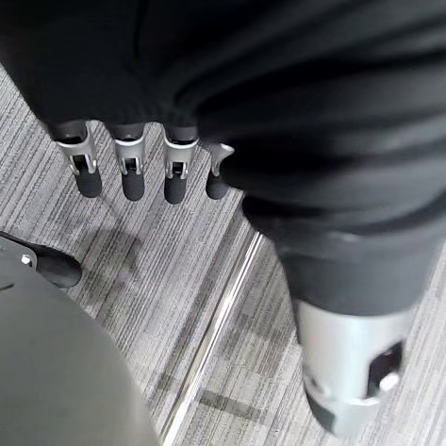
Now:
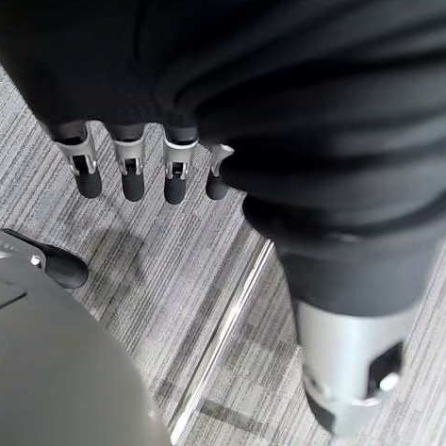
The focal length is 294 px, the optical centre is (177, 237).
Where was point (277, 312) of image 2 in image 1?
[271, 301]
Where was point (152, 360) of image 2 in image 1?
[150, 354]
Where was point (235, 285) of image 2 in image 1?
[228, 276]
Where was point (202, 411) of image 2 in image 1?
[201, 402]
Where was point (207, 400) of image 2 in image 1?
[206, 390]
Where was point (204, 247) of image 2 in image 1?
[196, 241]
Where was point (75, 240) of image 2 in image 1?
[67, 239]
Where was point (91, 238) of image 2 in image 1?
[83, 236]
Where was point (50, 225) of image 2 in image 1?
[41, 226]
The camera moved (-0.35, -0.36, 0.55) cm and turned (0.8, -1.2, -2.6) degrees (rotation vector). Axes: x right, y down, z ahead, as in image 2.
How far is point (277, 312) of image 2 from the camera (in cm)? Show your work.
In image 1: (271, 301)
Lens distortion: small
Corrected for the turn = (271, 301) rotated by (-0.8, 1.2, 2.6) degrees = (275, 310)
Disparity in x = 275 - 277 = -2 px, too small to triangulate
Depth by eye ≈ 70.3 cm
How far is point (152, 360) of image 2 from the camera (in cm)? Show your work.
In image 1: (150, 354)
Lens distortion: small
Corrected for the turn = (150, 354) rotated by (-0.8, 1.2, 2.6) degrees = (151, 357)
Disparity in y = 357 - 360 = -3 px, too small to triangulate
Depth by eye ≈ 65.2 cm
